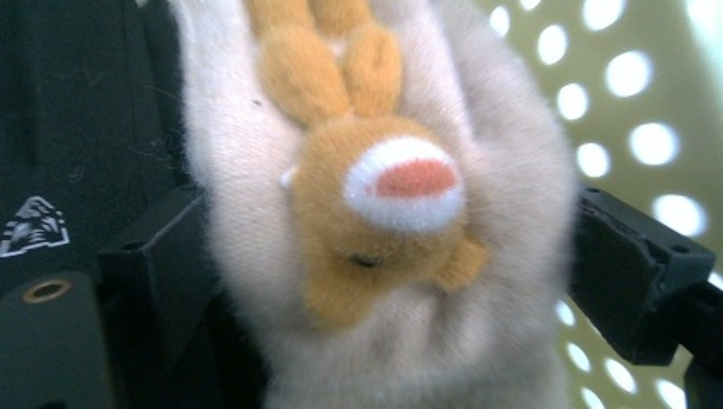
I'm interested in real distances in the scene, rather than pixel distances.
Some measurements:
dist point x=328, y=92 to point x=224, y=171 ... 29 mm.
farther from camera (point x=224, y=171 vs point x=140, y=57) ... Point x=140, y=57.
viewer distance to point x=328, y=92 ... 82 mm.
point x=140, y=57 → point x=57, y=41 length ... 20 mm.
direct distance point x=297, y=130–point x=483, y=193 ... 44 mm.
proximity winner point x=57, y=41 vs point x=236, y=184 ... Point x=236, y=184.
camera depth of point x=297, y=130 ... 84 mm.
